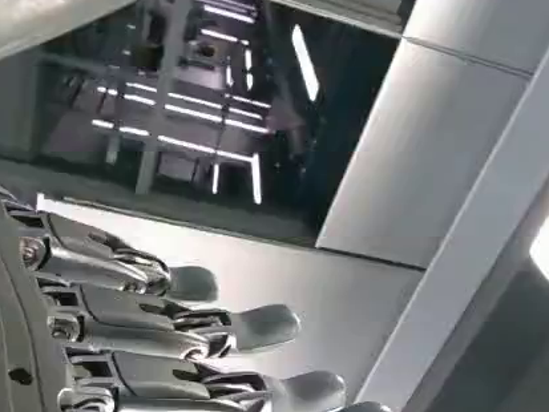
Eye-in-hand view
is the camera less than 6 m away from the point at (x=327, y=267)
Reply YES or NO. YES.
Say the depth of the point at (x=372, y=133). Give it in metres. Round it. 2.7
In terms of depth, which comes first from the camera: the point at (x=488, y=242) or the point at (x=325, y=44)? point at (x=325, y=44)
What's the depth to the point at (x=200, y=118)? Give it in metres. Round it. 2.7
